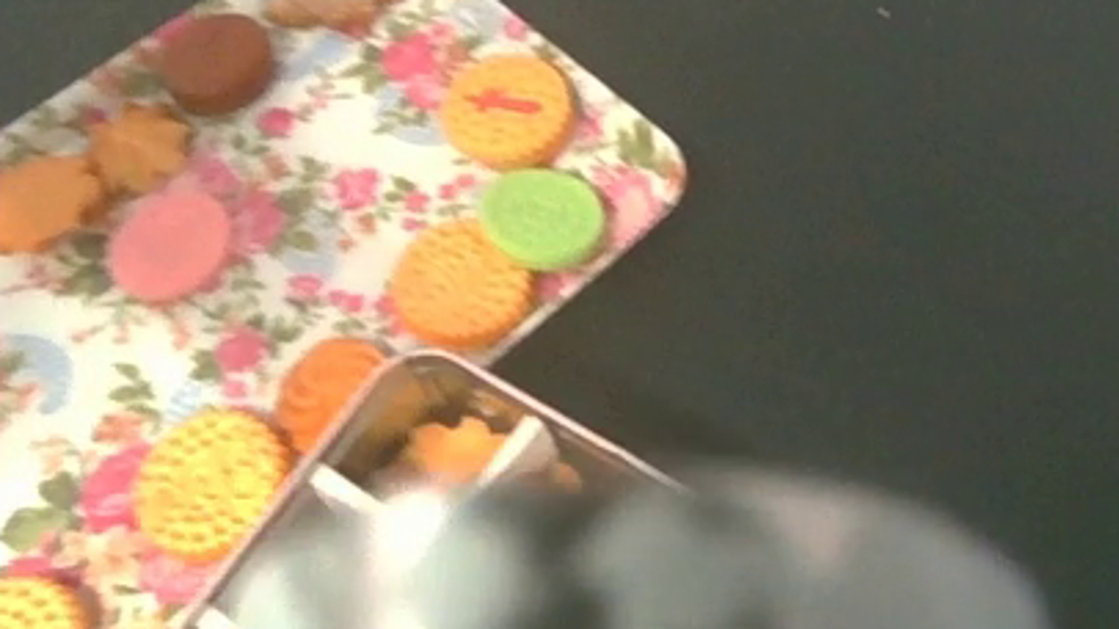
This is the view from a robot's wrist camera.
<question>Could you tell me whether the pink round cookie at (x=169, y=246) would fit into a gap 3 cm wide? Reply YES or NO.</question>
<answer>NO</answer>
<question>Where along the depth axis is the pink round cookie at (x=169, y=246), counting from the camera?</question>
<answer>42.7 cm</answer>
